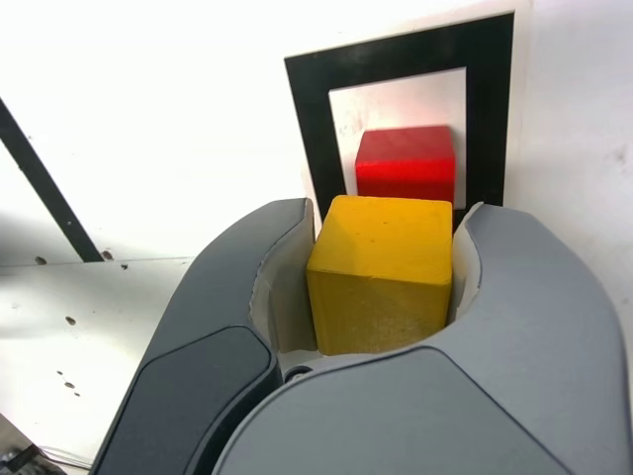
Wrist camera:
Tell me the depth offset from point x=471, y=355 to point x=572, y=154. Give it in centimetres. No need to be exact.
12 centimetres.
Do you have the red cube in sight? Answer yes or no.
Yes.
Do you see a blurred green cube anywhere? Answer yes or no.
No.
